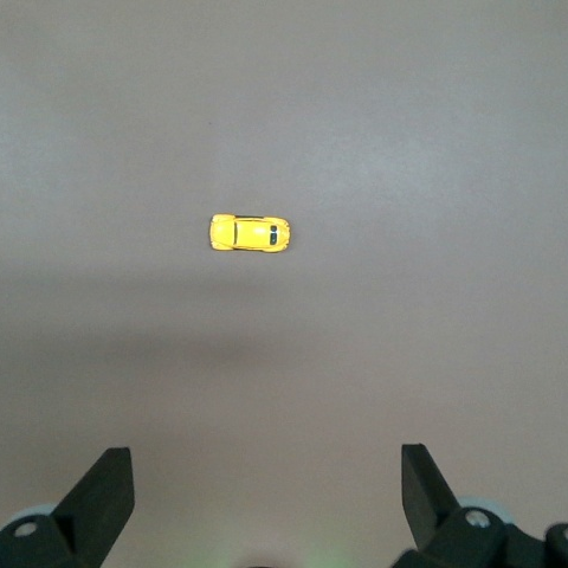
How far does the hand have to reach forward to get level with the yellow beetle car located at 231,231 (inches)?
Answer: 17.0
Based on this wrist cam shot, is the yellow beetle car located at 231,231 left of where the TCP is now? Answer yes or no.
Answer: Yes.
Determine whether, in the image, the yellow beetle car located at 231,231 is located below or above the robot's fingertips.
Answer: Above.
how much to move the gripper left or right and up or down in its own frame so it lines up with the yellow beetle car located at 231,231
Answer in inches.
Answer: left 2.8, up 3.1
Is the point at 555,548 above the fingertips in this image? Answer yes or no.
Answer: No.
